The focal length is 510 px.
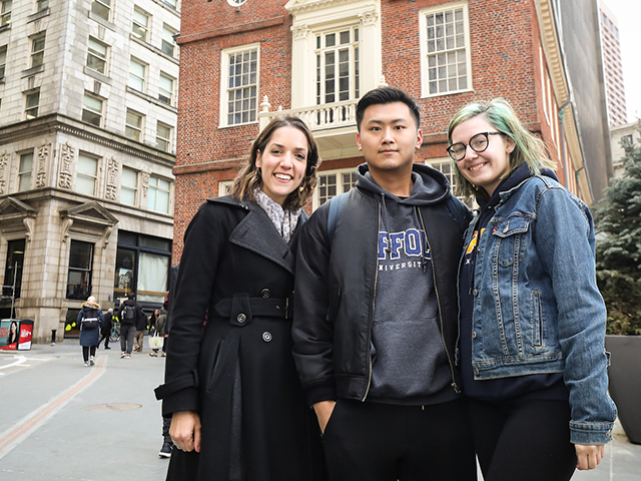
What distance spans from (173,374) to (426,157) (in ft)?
43.5

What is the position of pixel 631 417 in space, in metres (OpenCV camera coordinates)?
(3.33, 1.90, 5.61)

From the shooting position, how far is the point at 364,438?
2.05m

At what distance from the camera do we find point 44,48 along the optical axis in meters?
27.5

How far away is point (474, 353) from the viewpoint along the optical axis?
2108 millimetres

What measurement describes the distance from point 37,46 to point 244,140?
63.7ft

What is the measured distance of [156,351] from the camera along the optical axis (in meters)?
17.0

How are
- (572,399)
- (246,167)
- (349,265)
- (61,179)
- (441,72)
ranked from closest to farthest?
(572,399) < (349,265) < (246,167) < (441,72) < (61,179)

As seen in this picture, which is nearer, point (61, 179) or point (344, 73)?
point (344, 73)

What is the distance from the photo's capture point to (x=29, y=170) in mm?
26487

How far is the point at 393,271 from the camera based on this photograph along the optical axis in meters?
2.26

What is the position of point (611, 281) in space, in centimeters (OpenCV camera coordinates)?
(393, 55, 706)

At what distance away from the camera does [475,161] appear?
7.75 feet

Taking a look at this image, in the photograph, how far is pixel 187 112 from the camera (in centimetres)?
1757

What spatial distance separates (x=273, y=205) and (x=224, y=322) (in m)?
0.64

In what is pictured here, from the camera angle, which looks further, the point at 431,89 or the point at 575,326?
the point at 431,89

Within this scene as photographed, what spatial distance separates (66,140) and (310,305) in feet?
90.8

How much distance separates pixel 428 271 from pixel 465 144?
62cm

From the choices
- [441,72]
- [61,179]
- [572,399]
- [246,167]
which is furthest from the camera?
[61,179]

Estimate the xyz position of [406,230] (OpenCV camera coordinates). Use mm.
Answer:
(392, -44, 2353)

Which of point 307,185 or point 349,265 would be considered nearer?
point 349,265

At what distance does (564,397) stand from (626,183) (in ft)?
21.7

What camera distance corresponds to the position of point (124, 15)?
2983 centimetres
